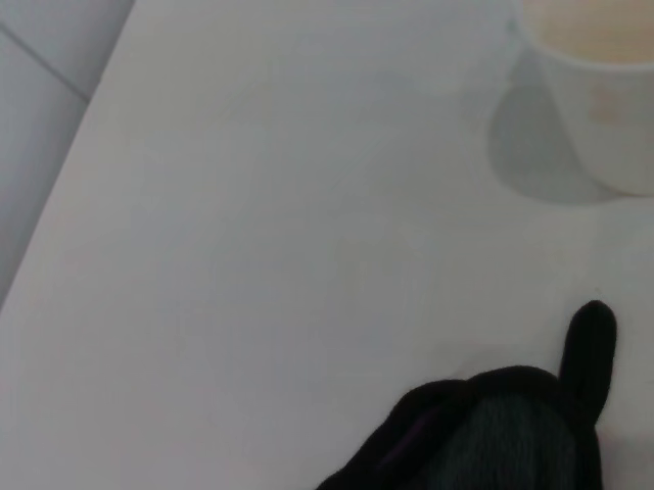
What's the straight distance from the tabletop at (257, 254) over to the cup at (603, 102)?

Estimated: 15.7 centimetres.

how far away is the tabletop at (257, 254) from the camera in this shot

That's 28.3 centimetres.

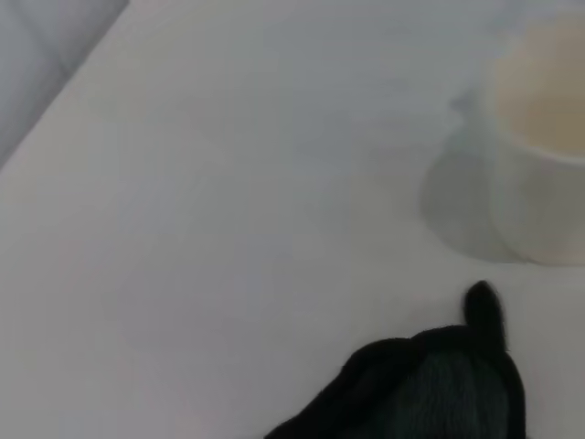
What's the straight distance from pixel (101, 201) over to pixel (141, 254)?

Estimated: 4.9 centimetres.

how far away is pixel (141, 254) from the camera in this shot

That's 28.6 centimetres.

